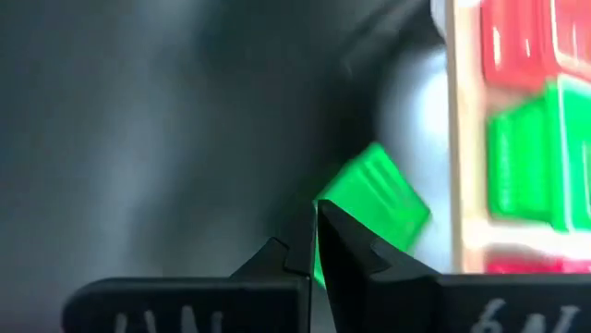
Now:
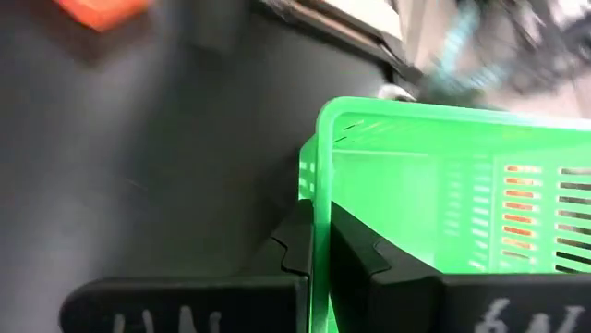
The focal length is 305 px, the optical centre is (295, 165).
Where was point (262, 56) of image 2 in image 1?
out of view
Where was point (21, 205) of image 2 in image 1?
[119, 30]
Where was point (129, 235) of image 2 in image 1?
[210, 72]
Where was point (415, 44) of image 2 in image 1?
out of view
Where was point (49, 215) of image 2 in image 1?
[141, 42]
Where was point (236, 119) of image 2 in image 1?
out of view
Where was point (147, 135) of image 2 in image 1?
out of view
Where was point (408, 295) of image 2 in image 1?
on the gripper
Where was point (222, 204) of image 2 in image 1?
[293, 58]
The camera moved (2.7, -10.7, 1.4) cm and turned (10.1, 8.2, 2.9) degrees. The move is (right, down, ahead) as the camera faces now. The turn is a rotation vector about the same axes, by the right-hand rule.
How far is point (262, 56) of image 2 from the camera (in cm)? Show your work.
In image 1: out of view, so can't triangulate
Depth by eye ≈ 44.6 cm
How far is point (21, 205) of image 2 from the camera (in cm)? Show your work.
In image 1: (119, 30)
Lens distortion: small
Without the rotation = (119, 30) rotated by (-10.1, -8.2, -2.9) degrees = (63, 91)
Parallax in y = 91 − 205 = -114 px
Pixels from centre = 91 − 165 = -74 px
Depth = (focal length × move down − pixels from centre × move ahead) ÷ parallax = (305 × (-10.7) − (-74) × 1.4) ÷ (-114) = (-3263.5 − (-103.6)) ÷ (-114) = -3159.9 ÷ (-114) = 27.7 cm
